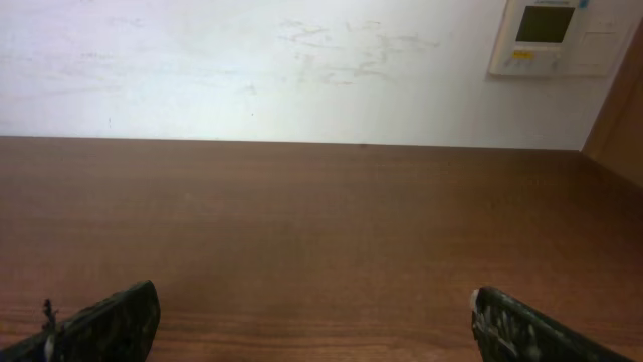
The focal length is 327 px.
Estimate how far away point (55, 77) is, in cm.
56.1
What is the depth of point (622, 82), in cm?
57.7
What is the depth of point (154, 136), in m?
0.621
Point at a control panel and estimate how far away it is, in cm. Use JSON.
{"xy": [548, 36], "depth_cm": 53.6}
